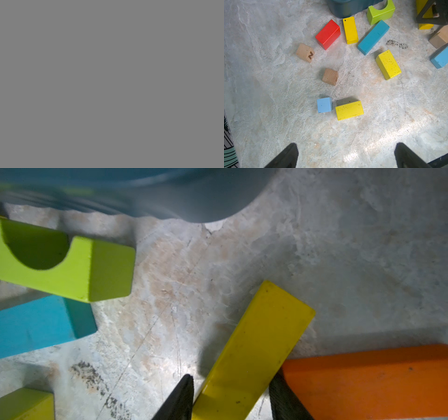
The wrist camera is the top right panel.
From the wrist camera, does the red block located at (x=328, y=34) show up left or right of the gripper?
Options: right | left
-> left
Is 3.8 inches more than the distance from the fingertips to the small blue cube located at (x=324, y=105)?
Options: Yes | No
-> No
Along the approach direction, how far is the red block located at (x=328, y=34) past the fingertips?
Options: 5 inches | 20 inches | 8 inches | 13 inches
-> 8 inches
